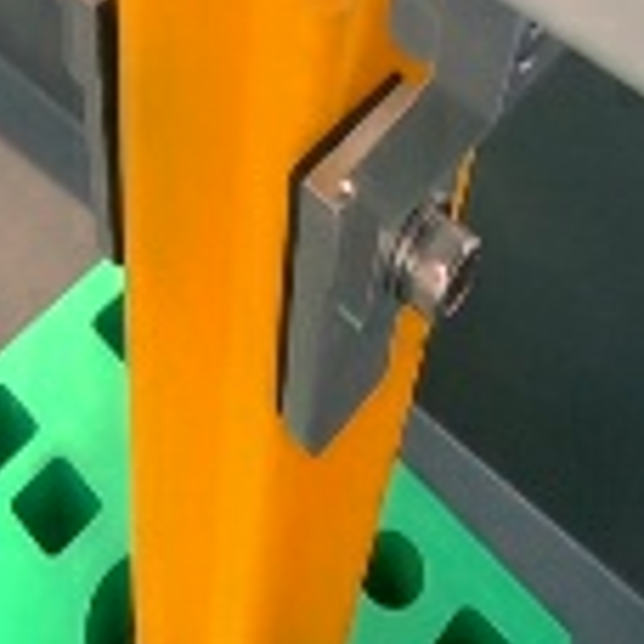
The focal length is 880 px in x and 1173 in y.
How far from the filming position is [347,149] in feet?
0.408

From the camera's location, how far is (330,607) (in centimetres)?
20.4

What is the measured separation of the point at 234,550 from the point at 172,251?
0.055 m

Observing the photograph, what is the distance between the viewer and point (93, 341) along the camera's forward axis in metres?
0.369

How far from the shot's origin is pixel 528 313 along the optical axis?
0.393 m

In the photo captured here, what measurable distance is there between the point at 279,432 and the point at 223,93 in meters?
0.047

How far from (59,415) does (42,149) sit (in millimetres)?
182

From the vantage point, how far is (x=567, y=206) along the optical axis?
368 mm

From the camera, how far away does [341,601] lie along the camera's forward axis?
205 mm

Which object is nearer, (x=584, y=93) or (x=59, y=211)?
(x=584, y=93)

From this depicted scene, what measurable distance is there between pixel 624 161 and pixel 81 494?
0.744 feet

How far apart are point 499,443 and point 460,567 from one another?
8.9cm

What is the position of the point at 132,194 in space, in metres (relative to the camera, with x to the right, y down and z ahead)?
(-0.032, -0.016, 0.147)

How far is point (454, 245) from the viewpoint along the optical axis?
0.124 m

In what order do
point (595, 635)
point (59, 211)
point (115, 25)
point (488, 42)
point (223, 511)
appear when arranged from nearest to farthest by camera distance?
point (488, 42), point (115, 25), point (223, 511), point (595, 635), point (59, 211)

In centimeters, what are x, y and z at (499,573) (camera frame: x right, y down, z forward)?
(6.8, 7.3, 34.4)

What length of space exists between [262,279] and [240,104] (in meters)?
0.022

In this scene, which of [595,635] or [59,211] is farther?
[59,211]

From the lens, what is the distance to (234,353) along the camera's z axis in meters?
0.160

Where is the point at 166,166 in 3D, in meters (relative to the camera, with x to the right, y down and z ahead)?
(-0.025, -0.019, 0.143)

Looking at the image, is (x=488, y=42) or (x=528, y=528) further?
(x=528, y=528)

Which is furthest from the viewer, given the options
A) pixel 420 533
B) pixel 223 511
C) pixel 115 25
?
pixel 420 533

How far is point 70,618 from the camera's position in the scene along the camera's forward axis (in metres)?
0.306
